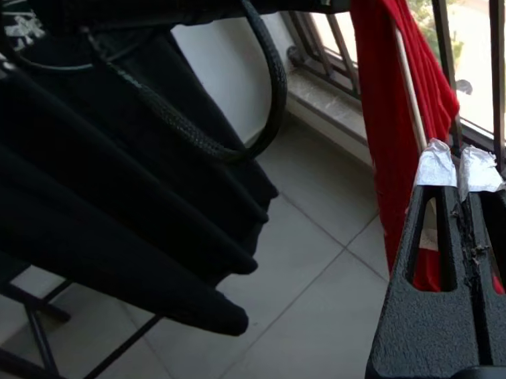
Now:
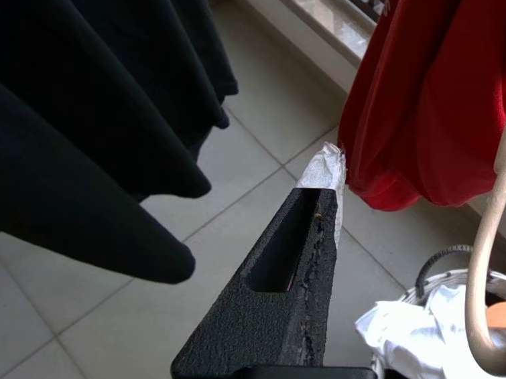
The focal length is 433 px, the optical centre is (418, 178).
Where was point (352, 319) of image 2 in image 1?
hidden
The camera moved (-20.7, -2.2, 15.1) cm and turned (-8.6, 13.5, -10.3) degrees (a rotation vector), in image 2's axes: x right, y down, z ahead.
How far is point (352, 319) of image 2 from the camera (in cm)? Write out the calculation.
Match in image 1: hidden, so can't triangulate
Estimated depth ≈ 102.2 cm
